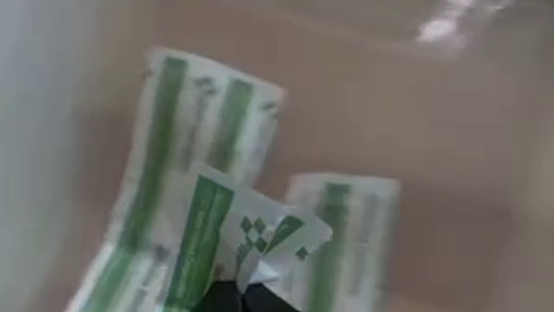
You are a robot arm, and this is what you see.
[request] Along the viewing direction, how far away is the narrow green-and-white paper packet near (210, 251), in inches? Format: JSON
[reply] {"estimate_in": 5.7}
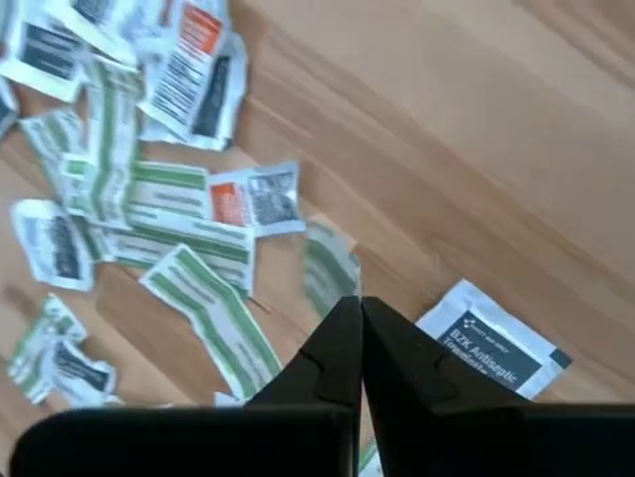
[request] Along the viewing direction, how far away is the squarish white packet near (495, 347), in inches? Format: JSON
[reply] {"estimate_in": 6.5}
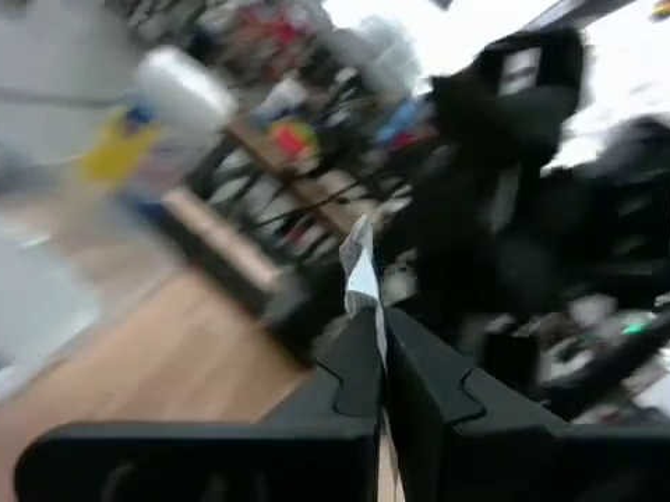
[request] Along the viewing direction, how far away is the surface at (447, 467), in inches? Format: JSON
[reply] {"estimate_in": 2.4}
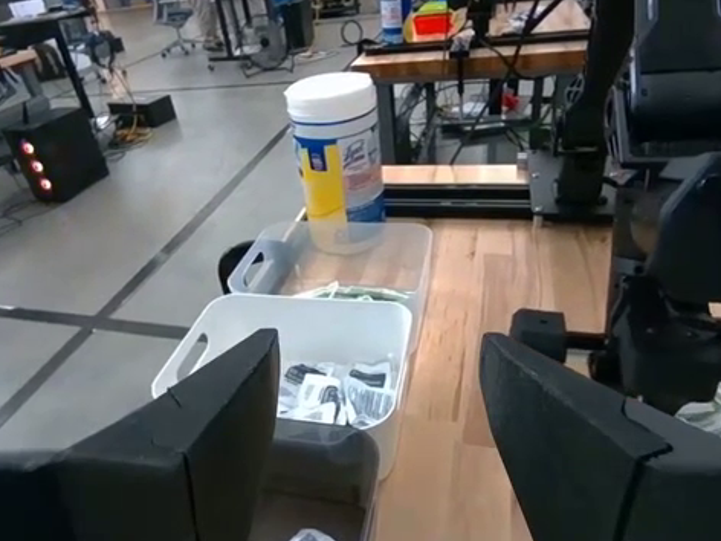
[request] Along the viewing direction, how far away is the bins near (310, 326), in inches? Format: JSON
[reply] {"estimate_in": 18.5}
